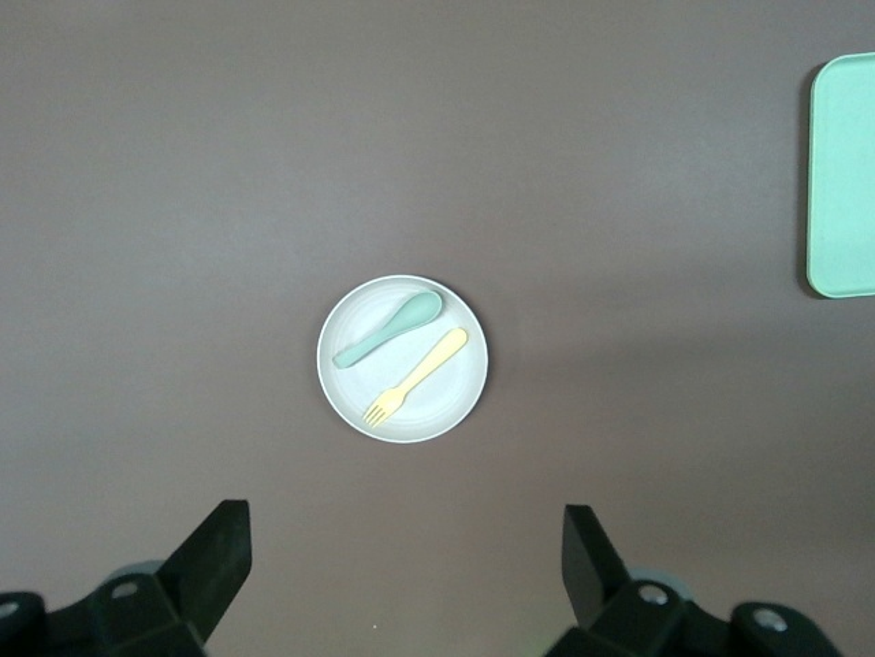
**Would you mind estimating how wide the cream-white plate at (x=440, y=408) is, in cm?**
About 20.4 cm.

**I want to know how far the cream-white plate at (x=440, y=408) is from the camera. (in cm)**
About 64.1 cm.

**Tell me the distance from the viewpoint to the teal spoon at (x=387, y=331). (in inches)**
About 24.5 in.

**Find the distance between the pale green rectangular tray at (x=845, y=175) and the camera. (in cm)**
About 59.8 cm.

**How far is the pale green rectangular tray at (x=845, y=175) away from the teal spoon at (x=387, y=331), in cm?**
About 55.3 cm.

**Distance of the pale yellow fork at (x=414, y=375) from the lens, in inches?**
About 24.9 in.

